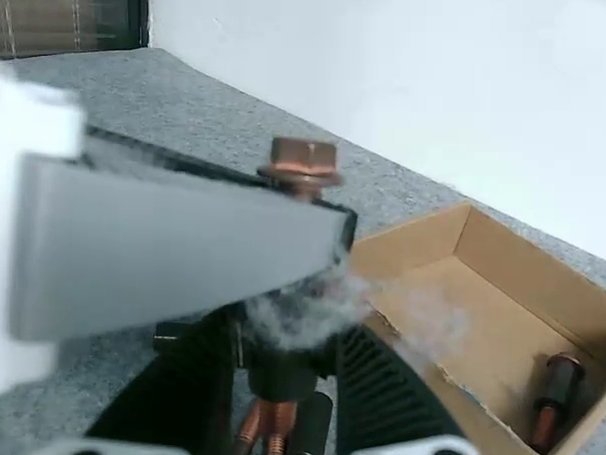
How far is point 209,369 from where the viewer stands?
98 mm

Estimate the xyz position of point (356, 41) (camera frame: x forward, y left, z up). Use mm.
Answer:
(537, -63, 221)

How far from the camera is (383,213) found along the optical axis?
1.442 feet

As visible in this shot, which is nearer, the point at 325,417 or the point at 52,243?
the point at 52,243

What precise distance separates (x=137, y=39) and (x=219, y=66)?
190 mm

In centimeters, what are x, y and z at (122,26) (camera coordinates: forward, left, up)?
(75.8, 30.0, 33.4)

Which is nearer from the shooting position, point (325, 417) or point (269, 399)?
point (269, 399)

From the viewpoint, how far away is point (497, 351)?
0.309m

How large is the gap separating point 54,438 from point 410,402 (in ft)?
0.620

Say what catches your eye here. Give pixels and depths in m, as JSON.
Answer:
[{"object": "dark sleeve", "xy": [278, 369], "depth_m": 0.114}, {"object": "bolt", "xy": [299, 164], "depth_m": 0.108}]

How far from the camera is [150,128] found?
0.492 metres

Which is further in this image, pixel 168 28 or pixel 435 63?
pixel 168 28

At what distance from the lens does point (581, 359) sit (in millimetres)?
313

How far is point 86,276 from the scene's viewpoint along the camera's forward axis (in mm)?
69

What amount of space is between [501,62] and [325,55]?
21.3 cm

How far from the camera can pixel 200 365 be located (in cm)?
9.9

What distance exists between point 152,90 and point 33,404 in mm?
459

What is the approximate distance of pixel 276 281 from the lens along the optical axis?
3.87 inches
